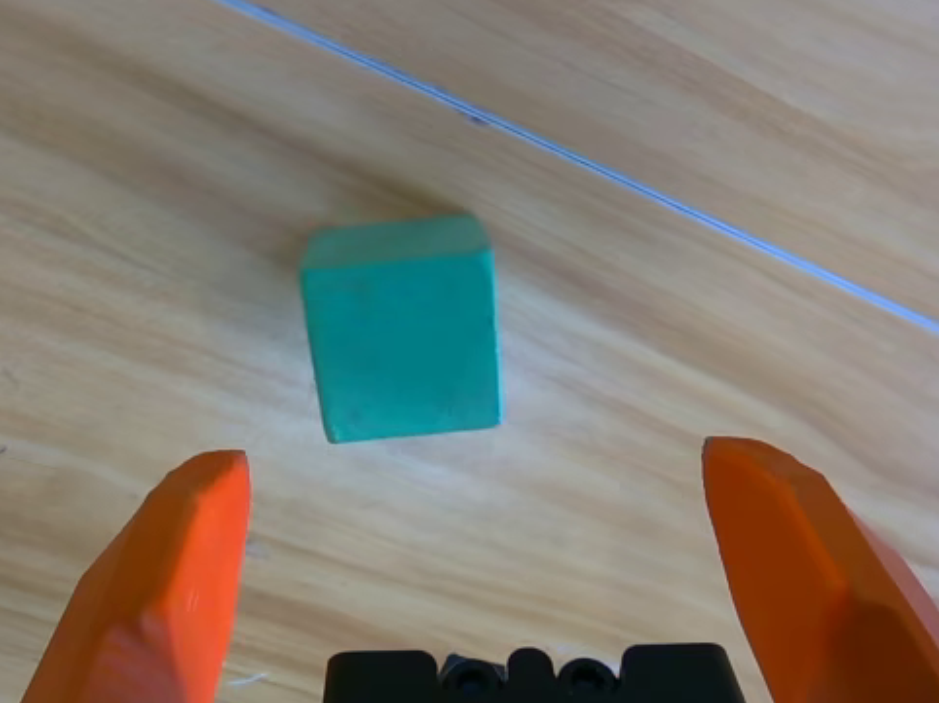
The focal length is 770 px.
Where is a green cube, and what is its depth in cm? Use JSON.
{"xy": [400, 296], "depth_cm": 15.7}
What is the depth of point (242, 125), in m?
0.179
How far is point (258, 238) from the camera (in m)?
0.190
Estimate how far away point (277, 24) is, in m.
0.170
